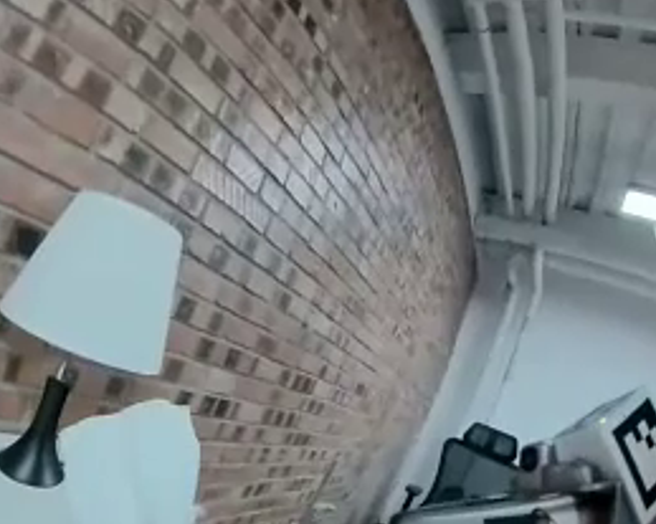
<question>Point to the white lamp.</question>
<answer>x=87, y=297</answer>
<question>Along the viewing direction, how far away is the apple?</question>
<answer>not in frame</answer>
